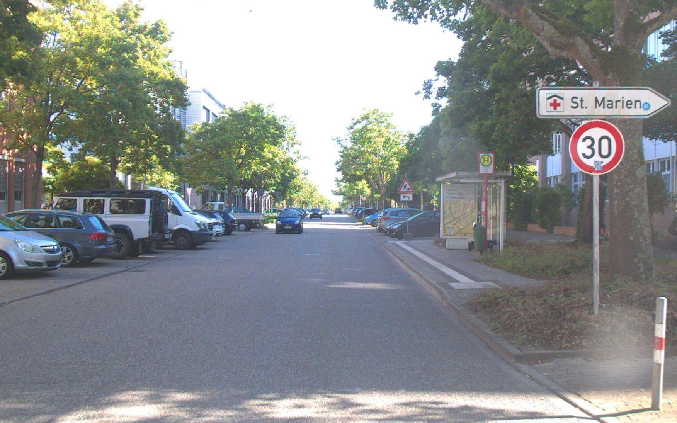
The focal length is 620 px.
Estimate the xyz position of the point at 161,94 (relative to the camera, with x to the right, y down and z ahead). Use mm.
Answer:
(-9734, -6136, 34483)

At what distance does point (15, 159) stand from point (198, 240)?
16821 millimetres

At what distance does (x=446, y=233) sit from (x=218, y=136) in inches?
1158

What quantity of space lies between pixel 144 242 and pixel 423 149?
1150 inches

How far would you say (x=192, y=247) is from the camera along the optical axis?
2542cm

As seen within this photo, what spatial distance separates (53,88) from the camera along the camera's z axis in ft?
82.8

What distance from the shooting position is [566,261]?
44.6 feet

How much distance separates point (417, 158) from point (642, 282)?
36128 mm

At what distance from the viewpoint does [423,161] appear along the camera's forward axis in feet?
139

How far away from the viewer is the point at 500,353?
22.9 ft

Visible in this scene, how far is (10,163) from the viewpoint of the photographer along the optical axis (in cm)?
3481

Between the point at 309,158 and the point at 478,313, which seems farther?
the point at 309,158

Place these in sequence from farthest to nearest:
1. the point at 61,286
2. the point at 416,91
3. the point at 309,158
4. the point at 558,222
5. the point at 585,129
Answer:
1. the point at 309,158
2. the point at 558,222
3. the point at 416,91
4. the point at 61,286
5. the point at 585,129

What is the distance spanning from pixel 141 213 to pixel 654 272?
15.2m

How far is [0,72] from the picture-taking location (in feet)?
39.1

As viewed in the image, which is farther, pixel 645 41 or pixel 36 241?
pixel 36 241

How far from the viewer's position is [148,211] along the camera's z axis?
1940 cm

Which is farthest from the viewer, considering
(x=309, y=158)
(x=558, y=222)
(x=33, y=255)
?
(x=309, y=158)

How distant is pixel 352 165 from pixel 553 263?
59.4m

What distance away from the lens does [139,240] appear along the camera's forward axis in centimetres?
1958

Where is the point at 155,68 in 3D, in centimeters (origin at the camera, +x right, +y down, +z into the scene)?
(-1082, -809, 3719)

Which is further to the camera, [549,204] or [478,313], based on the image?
[549,204]

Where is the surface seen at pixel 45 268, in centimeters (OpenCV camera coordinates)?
(-659, 122, 1421)
